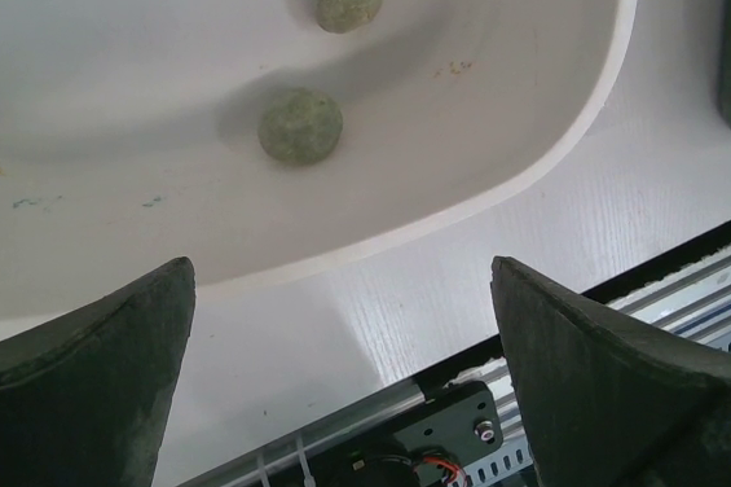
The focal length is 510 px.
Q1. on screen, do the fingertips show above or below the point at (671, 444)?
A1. The fingertips appear above the point at (671, 444) in the photo.

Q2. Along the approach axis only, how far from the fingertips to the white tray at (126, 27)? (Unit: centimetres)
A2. Around 9.8 cm to go.

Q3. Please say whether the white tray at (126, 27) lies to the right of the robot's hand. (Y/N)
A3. N

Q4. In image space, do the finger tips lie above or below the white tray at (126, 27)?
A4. The finger tips appear below the white tray at (126, 27) in the frame.

